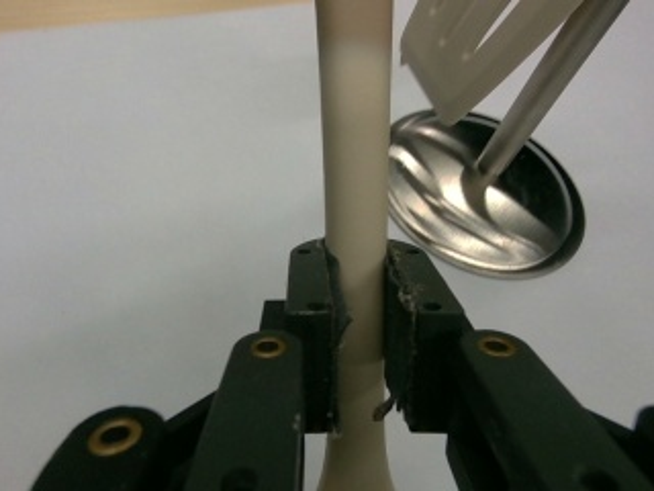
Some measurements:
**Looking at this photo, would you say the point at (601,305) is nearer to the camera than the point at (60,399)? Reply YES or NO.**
NO

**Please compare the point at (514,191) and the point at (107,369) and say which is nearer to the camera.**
the point at (107,369)

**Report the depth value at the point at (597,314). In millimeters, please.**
approx. 264 mm

